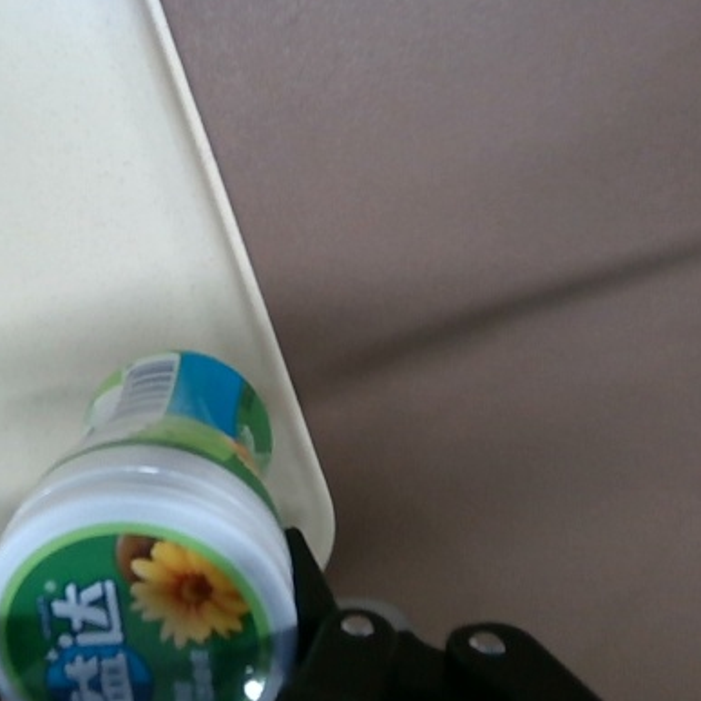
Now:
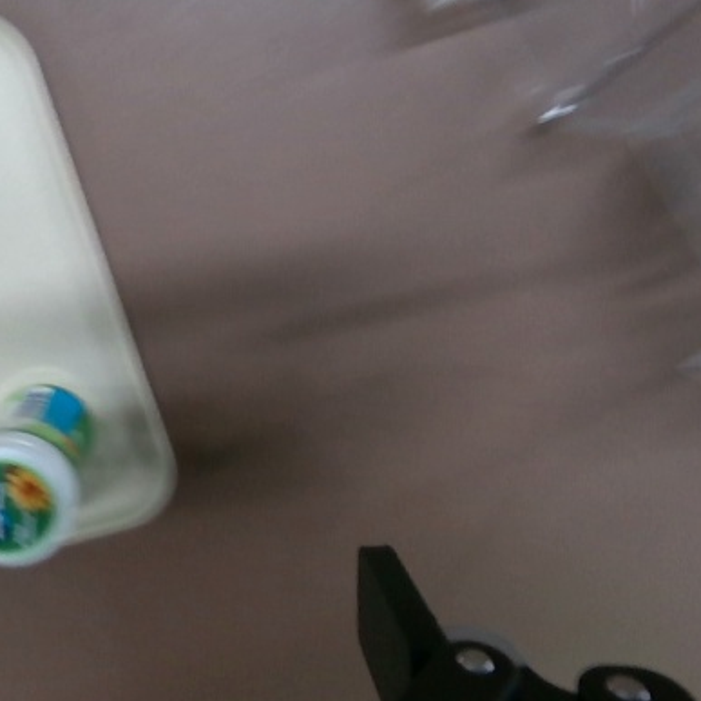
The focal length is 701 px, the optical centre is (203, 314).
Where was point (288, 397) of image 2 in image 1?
[525, 401]
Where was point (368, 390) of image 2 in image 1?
[661, 385]
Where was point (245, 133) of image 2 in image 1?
out of view
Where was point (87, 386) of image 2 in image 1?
hidden
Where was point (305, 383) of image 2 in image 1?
[553, 376]
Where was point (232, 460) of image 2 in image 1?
[430, 508]
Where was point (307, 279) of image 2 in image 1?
[559, 200]
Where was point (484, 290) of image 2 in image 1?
out of view
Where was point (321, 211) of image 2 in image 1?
[586, 79]
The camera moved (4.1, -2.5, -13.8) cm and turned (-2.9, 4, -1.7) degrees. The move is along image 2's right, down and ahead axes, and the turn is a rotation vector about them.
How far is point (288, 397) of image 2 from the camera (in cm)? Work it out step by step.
Match in image 1: (525, 401)
Lens distortion: small
Corrected for the turn = (525, 401) rotated by (2.9, -4, 1.7) degrees = (464, 372)
Parallax in x = 464 − 288 = 176 px
Pixels from centre = 464 − 203 = 261 px
Depth = (focal length × move right − pixels from centre × move ahead) ÷ parallax = (701 × 4.1 − 261 × (-13.8)) ÷ 176 = (2874.1 − (-3601.8)) ÷ 176 = 6475.9 ÷ 176 = 36.8 cm
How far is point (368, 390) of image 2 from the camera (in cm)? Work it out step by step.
Match in image 1: (661, 385)
Lens distortion: small
Corrected for the turn = (661, 385) rotated by (2.9, -4, 1.7) degrees = (591, 359)
Parallax in x = 591 − 368 = 223 px
Pixels from centre = 591 − 203 = 388 px
Depth = (focal length × move right − pixels from centre × move ahead) ÷ parallax = (701 × 4.1 − 388 × (-13.8)) ÷ 223 = (2874.1 − (-5354.4)) ÷ 223 = 8228.5 ÷ 223 = 36.9 cm
